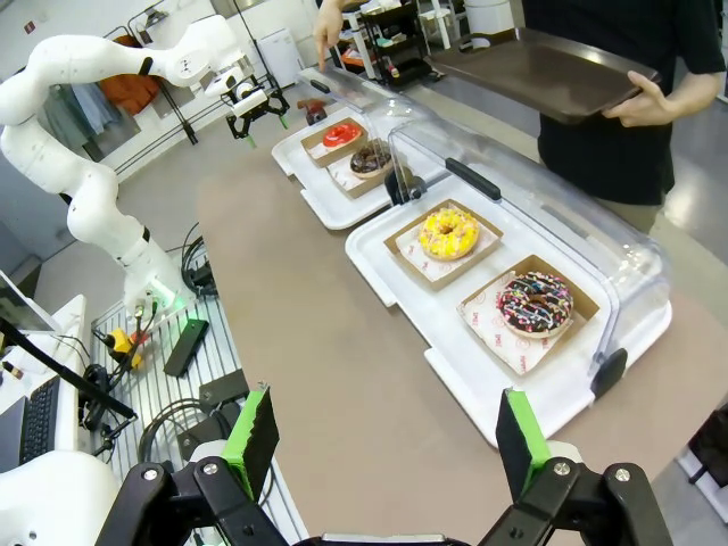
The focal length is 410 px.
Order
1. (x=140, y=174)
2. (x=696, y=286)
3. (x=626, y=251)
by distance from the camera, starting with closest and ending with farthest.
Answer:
1. (x=626, y=251)
2. (x=696, y=286)
3. (x=140, y=174)

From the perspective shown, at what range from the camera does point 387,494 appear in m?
0.438

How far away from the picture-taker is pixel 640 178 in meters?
0.657

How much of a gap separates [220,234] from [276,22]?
367.6 cm

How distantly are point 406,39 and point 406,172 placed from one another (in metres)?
2.887

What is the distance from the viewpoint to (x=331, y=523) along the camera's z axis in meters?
0.432

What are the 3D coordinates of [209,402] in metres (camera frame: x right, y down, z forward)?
(-0.312, 0.241, 0.766)

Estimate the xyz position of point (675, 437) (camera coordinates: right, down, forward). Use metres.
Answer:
(0.359, 0.179, 0.355)

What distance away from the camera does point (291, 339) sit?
632mm

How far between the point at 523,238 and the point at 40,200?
13.966 feet

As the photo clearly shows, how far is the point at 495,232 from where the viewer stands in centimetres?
60.8

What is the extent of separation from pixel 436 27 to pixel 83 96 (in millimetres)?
3221

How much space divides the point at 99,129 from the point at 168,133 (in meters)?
0.762

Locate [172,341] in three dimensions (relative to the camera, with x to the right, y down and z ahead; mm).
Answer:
(-473, 146, 930)

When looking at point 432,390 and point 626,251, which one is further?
point 432,390

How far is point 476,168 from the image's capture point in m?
0.453

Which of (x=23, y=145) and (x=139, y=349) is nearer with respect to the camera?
(x=23, y=145)

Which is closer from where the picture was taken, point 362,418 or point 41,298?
point 362,418

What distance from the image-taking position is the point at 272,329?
0.658 metres

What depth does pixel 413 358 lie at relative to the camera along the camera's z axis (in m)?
0.545

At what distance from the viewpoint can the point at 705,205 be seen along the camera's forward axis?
1495 mm

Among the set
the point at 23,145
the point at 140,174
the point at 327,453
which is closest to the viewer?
the point at 327,453

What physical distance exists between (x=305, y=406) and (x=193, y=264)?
2.254ft
